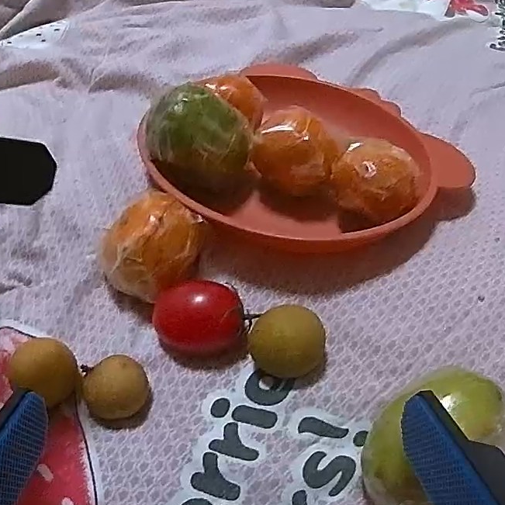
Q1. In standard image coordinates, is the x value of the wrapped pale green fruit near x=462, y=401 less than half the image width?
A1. no

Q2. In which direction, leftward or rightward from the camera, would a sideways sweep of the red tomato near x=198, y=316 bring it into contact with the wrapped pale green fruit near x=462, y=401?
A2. rightward

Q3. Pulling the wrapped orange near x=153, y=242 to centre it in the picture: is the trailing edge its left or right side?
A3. left

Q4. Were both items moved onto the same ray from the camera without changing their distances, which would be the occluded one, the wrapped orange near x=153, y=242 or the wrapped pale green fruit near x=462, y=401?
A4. the wrapped orange

